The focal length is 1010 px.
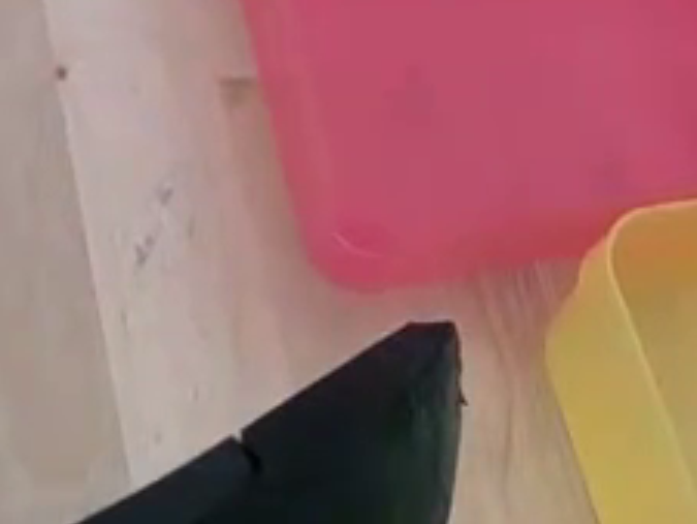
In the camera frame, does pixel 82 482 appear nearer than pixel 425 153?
Yes

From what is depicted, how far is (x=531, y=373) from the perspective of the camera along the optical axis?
0.327 metres

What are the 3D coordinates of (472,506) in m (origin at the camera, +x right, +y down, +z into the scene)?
(0.038, 0.073, 0.306)

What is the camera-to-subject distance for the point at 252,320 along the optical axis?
313mm

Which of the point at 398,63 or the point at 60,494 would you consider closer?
the point at 60,494

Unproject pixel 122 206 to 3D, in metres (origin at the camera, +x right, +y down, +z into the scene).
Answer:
(-0.064, -0.017, 0.318)

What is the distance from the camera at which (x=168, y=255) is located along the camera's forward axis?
0.315 m

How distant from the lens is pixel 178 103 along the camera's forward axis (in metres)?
0.335

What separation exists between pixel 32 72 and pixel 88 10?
0.029 metres

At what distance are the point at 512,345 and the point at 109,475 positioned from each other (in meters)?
0.124

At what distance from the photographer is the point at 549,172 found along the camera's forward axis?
358 mm

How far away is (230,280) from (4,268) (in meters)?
0.060

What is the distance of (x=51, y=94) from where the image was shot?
326 mm

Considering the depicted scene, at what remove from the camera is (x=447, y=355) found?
0.317ft

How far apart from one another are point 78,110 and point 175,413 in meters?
0.098

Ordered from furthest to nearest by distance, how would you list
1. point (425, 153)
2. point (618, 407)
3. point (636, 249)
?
point (425, 153), point (636, 249), point (618, 407)

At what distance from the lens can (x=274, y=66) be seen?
1.048ft

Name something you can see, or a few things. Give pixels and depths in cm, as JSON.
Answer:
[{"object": "pink tray", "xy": [549, 17], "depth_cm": 38.7}]
